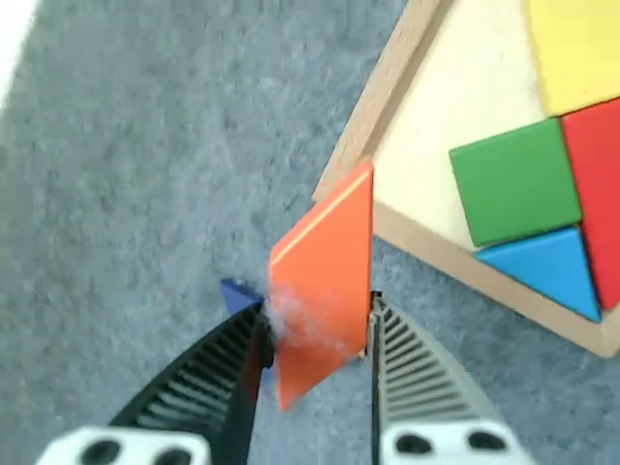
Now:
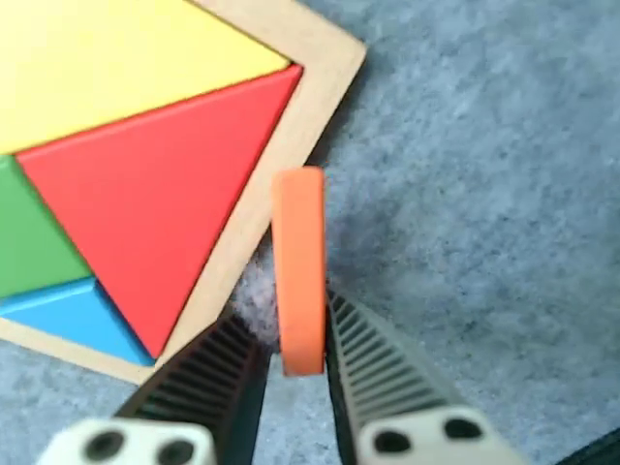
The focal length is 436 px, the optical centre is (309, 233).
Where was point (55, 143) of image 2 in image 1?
[593, 108]
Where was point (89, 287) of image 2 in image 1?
[575, 230]
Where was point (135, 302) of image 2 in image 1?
[614, 248]
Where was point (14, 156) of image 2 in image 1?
[560, 117]
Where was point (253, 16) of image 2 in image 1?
out of view
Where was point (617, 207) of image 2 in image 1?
out of view
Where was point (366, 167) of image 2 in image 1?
out of view
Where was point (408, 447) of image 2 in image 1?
on the gripper
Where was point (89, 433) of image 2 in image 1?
on the gripper
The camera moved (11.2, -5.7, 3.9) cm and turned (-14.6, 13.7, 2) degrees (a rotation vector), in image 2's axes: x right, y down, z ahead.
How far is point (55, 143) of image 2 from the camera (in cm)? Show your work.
Same point in image 1: (593, 108)
Lens distortion: small
With the camera's turn undone = (593, 108) rotated by (14.6, -13.7, -2) degrees = (477, -9)
Parallax in x = 477 - 55 = 422 px
Pixels from centre = 477 - 309 = 168 px
Depth = (focal length * move right - pixels from centre * move ahead) / parallax = (436 * 11.2 - 168 * 3.9) / 422 = (4883.2 - 655.2) / 422 = 4228 / 422 = 10.0 cm
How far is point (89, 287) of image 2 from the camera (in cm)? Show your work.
Same point in image 1: (575, 230)
Lens distortion: small
With the camera's turn undone = (575, 230) rotated by (14.6, -13.7, -2) degrees = (452, 115)
Parallax in x = 452 - 89 = 363 px
Pixels from centre = 452 - 309 = 143 px
Depth = (focal length * move right - pixels from centre * move ahead) / parallax = (436 * 11.2 - 143 * 3.9) / 363 = (4883.2 - 557.7) / 363 = 4325.5 / 363 = 11.9 cm
